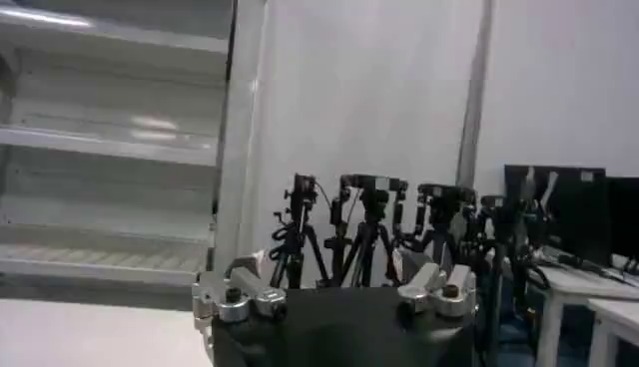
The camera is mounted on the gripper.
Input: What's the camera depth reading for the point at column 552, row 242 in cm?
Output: 144
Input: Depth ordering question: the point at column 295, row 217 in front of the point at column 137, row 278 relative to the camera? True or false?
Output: false
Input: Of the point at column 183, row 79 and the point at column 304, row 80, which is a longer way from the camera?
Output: point at column 304, row 80
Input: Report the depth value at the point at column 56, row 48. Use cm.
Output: 116
